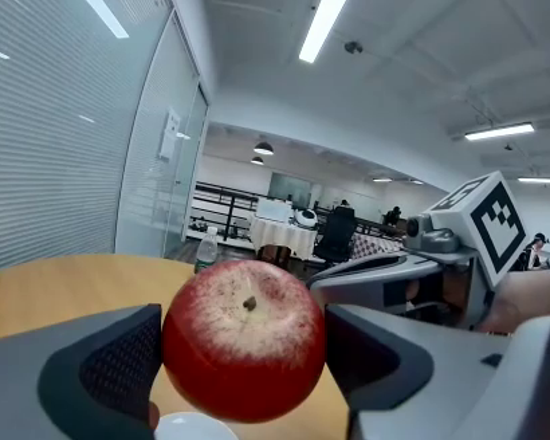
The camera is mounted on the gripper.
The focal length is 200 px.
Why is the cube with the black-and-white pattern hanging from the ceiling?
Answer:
It isn't; it's mounted on the gripper device.
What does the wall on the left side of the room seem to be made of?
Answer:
It seems to be made of glass panels with blinds or fine stripes.
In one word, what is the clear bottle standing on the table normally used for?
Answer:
Drinking
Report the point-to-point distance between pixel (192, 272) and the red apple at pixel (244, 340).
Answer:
0.78 m
